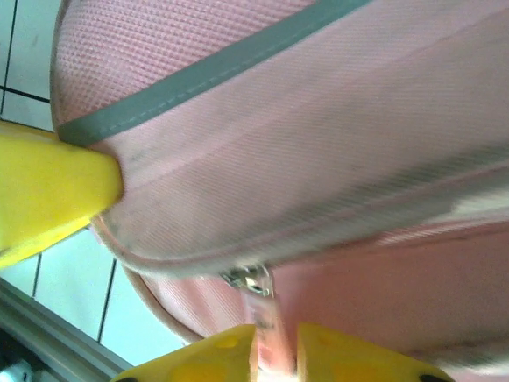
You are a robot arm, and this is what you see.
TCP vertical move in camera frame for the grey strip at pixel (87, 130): Up
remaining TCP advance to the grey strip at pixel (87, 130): 0.051 metres
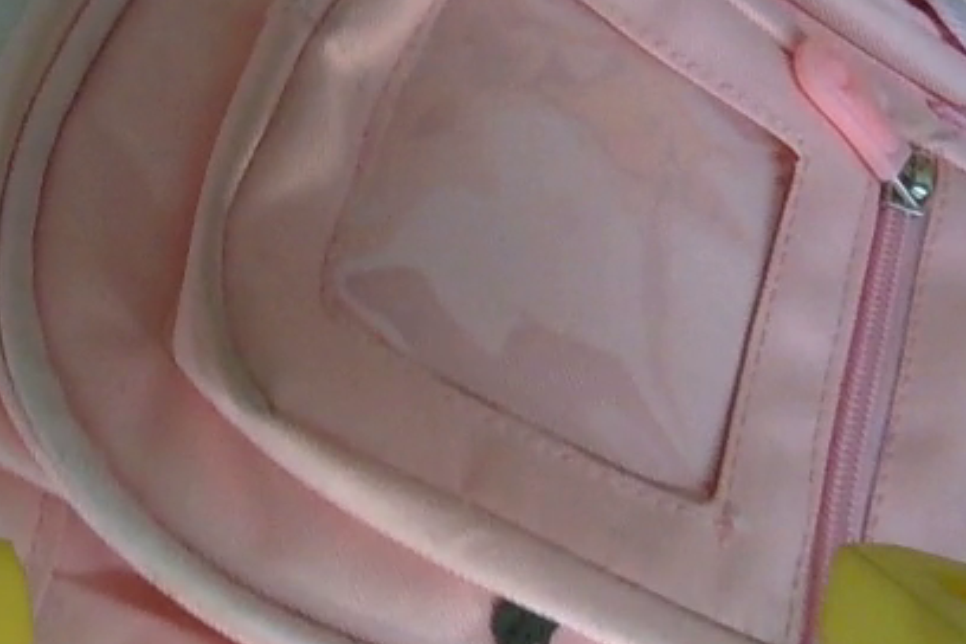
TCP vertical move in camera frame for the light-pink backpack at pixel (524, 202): Up
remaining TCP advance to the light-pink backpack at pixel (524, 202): 0.069 metres
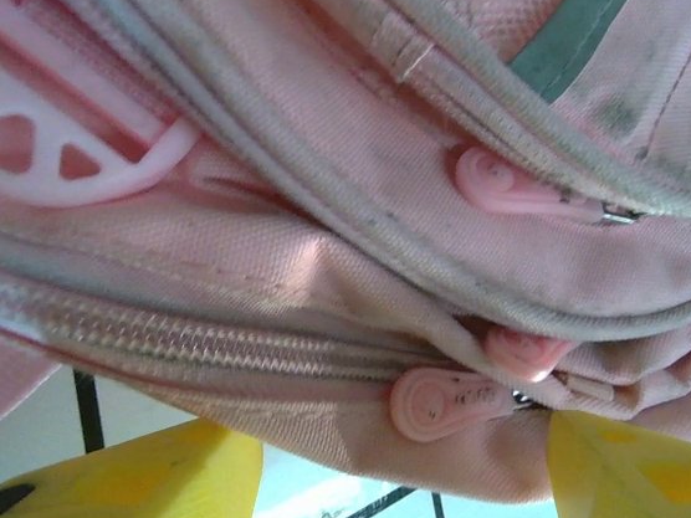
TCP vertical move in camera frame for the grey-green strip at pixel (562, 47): Up
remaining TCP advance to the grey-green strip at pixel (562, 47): 0.024 metres
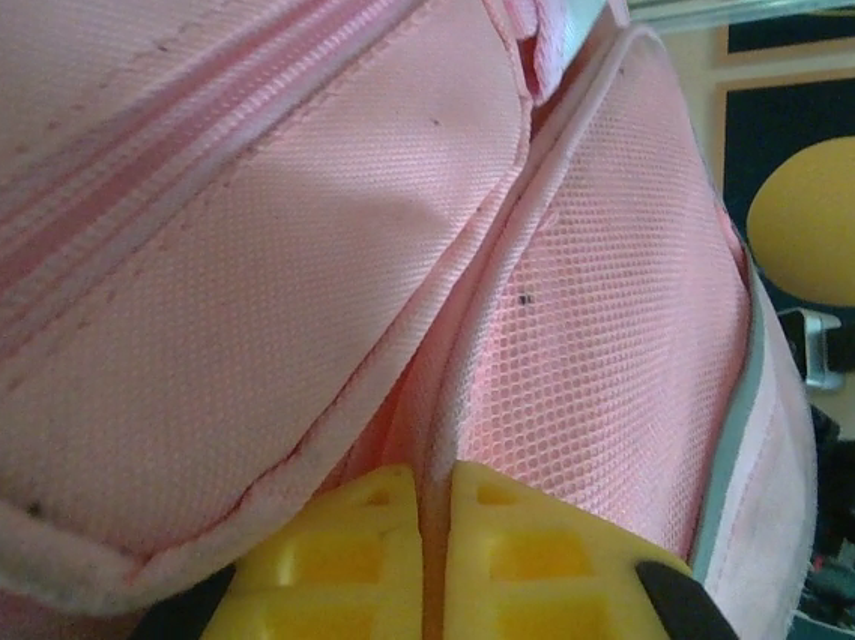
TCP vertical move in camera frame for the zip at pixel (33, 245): Up
